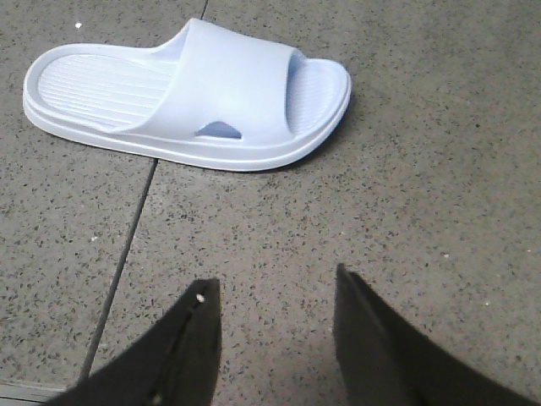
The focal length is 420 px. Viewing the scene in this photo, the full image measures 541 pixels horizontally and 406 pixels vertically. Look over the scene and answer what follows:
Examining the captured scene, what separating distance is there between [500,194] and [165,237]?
0.743ft

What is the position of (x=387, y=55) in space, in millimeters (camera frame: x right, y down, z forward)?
(104, -120, 365)

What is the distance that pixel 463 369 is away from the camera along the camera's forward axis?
0.070 m

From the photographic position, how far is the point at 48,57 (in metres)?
0.315

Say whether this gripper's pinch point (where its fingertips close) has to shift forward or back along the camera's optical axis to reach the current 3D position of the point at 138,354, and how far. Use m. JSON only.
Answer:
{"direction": "back", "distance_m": 0.039}

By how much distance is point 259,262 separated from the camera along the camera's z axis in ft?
0.846

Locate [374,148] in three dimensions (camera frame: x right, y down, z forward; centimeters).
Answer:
(7.9, -3.3, 30.9)

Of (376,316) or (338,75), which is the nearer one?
(376,316)

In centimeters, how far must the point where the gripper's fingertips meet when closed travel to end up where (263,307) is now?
13.1

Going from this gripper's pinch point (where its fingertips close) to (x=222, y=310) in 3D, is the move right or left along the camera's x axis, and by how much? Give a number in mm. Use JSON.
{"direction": "left", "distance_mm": 29}

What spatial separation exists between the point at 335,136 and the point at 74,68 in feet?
0.664

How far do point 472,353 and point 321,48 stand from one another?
265 mm

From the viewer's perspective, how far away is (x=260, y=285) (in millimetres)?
250

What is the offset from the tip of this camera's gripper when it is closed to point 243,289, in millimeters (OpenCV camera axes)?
(-18, 26, 132)

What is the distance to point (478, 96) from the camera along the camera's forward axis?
33.8 centimetres

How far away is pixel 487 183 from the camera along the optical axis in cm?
29.1

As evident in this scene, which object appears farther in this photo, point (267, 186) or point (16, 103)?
point (16, 103)

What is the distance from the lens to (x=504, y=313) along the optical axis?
242mm

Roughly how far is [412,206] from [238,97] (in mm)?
137

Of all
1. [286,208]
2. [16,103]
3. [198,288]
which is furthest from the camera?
[16,103]

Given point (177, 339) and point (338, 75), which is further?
point (338, 75)

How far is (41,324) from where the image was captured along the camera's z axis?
0.237 meters

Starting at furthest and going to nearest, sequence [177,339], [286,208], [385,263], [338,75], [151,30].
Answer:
[151,30]
[338,75]
[286,208]
[385,263]
[177,339]

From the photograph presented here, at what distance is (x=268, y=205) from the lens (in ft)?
0.924

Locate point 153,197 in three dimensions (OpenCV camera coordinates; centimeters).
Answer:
(-7.8, 0.3, 28.5)

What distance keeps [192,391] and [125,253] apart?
19.1 cm

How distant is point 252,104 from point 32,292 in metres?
0.176
